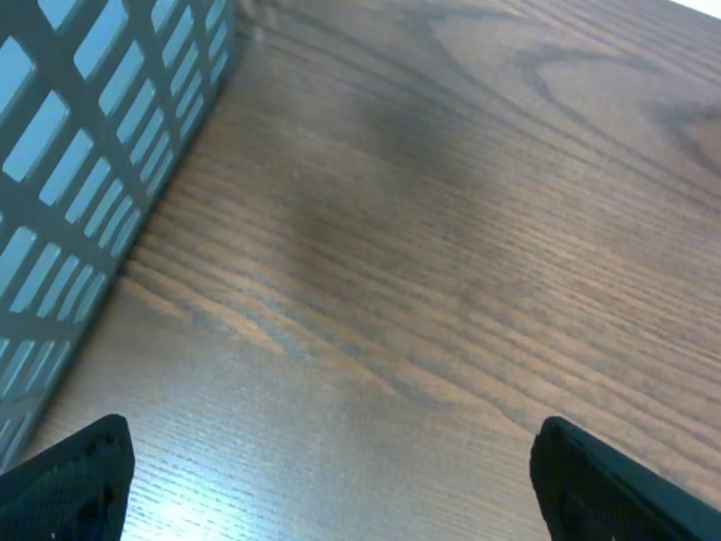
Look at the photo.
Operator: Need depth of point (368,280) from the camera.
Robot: 306 millimeters.
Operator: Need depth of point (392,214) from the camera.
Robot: 318 millimeters.
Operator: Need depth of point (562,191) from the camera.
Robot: 340 millimeters.
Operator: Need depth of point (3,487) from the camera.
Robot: 62 millimeters.
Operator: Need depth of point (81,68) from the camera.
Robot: 137 millimeters.
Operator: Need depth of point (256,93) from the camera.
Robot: 322 millimeters.
